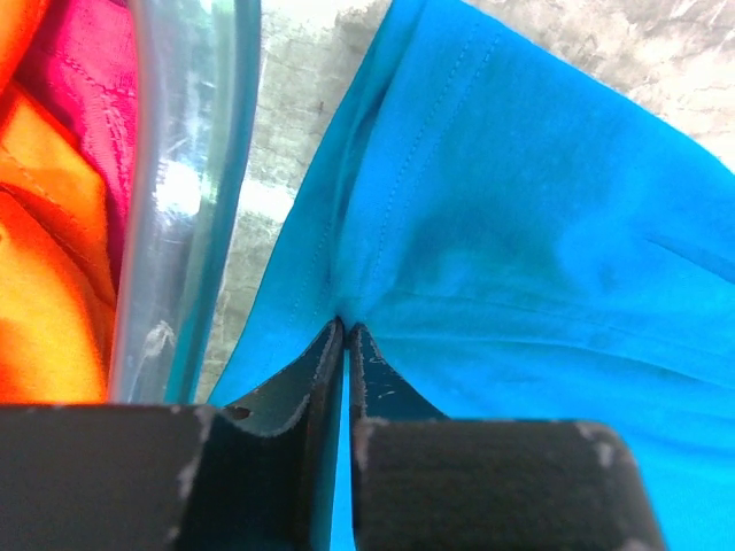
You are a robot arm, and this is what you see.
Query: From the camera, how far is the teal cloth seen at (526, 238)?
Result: About 14.3 cm
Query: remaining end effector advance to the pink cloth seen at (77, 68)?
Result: About 2.5 cm
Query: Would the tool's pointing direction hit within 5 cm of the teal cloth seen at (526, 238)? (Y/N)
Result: N
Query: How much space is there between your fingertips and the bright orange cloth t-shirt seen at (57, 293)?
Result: About 8.1 cm
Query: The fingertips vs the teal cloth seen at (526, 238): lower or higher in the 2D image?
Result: Lower
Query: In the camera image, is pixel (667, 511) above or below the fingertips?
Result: Below
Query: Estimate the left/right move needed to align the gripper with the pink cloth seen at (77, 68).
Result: 6.4 cm left
